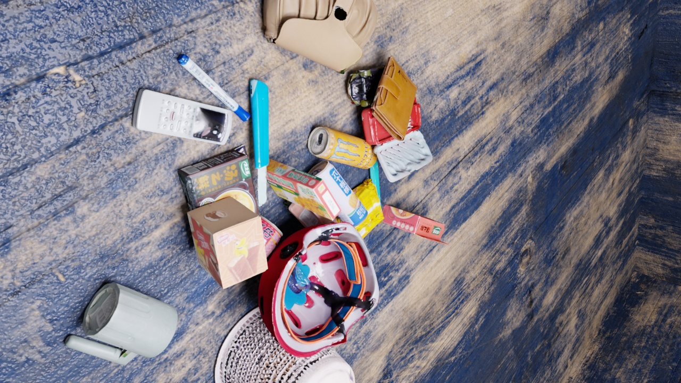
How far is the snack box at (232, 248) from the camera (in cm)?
73.7
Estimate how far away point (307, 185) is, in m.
0.810
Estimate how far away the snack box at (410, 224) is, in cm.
112.1
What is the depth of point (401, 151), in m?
0.988
